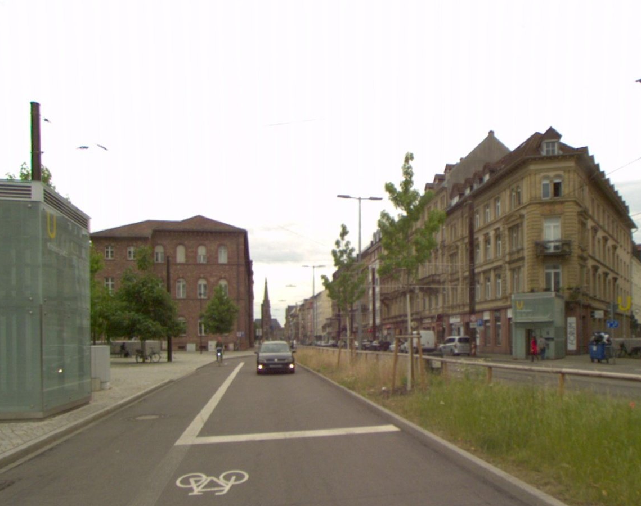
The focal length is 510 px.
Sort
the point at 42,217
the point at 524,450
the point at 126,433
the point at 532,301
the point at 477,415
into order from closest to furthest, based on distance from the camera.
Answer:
the point at 524,450 < the point at 477,415 < the point at 126,433 < the point at 42,217 < the point at 532,301

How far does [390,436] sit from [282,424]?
250 centimetres

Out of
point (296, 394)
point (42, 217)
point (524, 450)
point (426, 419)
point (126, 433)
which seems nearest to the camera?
point (524, 450)

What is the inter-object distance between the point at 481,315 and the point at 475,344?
8508 mm

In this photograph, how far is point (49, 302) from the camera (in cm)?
1009

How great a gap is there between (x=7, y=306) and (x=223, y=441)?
4.67 meters

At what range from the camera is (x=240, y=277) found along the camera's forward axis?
7215 cm

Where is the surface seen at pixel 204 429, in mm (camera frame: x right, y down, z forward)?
(-2173, 3320, 9333)

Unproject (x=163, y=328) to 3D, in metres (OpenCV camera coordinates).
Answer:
(-10.25, 5.07, 33.88)

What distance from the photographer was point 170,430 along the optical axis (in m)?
9.43

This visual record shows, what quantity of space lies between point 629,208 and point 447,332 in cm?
2893

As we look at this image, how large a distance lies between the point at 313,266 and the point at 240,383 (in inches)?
1259

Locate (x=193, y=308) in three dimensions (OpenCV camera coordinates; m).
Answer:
(-17.23, 7.82, 70.72)

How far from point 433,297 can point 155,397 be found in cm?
5162

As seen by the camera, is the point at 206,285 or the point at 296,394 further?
the point at 206,285

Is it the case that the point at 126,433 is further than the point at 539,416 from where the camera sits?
Yes

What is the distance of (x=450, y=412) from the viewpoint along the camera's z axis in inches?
307

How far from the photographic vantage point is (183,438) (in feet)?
28.0

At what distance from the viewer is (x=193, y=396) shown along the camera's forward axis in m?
14.9

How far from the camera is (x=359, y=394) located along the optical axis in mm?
12976

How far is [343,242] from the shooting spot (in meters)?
21.7

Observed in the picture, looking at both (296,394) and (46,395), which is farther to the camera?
(296,394)

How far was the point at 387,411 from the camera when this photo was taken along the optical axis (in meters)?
9.81
